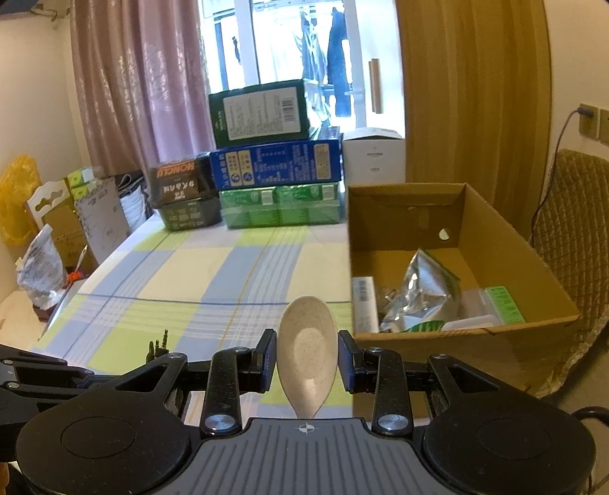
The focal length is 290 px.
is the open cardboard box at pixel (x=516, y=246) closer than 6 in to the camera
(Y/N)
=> N.
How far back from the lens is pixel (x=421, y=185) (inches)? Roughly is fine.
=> The camera is 18 in from pixel (x=421, y=185).
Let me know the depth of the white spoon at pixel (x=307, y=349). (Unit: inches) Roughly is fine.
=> Maybe 5 in.
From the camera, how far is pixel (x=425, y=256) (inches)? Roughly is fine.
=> That's 14 in.
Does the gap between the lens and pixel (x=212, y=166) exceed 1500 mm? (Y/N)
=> N.
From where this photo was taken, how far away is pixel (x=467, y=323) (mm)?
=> The camera is 246 mm from pixel (x=467, y=323).
